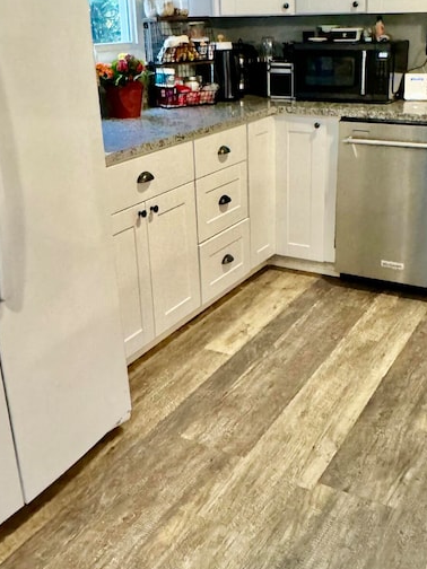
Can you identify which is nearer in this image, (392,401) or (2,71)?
(2,71)

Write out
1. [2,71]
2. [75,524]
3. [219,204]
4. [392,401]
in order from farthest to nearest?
1. [219,204]
2. [392,401]
3. [75,524]
4. [2,71]

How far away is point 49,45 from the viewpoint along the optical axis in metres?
1.67

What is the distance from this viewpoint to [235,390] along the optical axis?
8.30 ft

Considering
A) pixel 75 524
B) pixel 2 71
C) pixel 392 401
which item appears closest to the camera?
pixel 2 71

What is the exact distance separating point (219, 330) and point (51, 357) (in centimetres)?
121

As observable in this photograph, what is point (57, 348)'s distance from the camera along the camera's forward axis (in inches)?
75.1

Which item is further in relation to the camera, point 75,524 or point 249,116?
point 249,116

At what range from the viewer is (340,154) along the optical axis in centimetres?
314

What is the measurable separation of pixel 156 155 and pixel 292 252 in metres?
1.28

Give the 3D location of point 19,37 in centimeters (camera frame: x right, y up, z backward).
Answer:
(-48, 62, -159)

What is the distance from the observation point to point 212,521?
1922 mm

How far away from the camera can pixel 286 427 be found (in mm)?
2299

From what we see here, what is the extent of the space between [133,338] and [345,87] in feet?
5.55

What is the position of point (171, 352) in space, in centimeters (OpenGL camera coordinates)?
(-18, -29, -283)

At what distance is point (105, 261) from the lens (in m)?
2.03

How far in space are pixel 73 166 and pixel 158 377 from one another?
1.10m

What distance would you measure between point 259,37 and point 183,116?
1111 mm

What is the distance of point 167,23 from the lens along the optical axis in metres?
3.28

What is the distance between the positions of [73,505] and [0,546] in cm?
23

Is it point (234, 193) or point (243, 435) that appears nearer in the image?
point (243, 435)

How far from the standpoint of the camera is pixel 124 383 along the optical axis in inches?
88.2

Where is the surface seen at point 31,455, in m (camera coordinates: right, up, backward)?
(-0.52, -0.48, -1.90)
